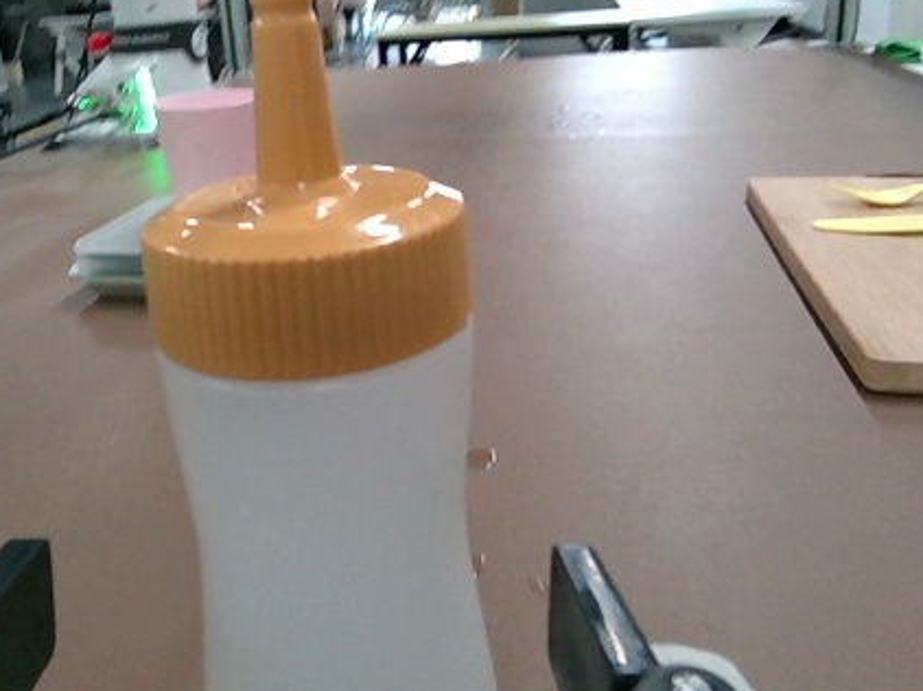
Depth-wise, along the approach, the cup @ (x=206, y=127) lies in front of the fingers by 38 cm.
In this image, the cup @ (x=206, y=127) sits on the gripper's left.
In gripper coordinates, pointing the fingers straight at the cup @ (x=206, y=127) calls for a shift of 8 cm to the left and 9 cm up.
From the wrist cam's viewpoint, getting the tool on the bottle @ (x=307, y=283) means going up.
